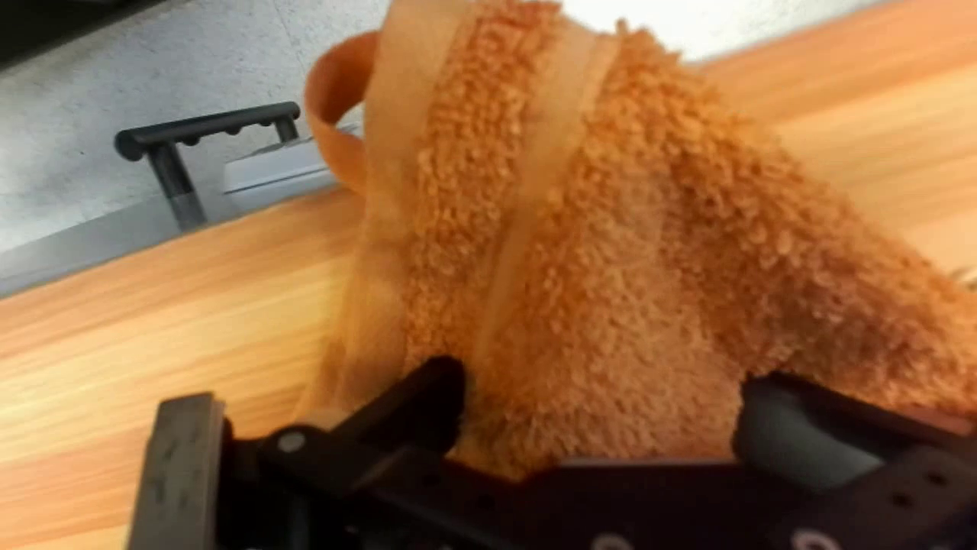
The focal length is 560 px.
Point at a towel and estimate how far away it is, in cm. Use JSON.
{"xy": [608, 250], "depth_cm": 10.9}
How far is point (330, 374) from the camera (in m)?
0.136
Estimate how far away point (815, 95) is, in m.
0.108
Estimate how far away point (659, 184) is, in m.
0.106
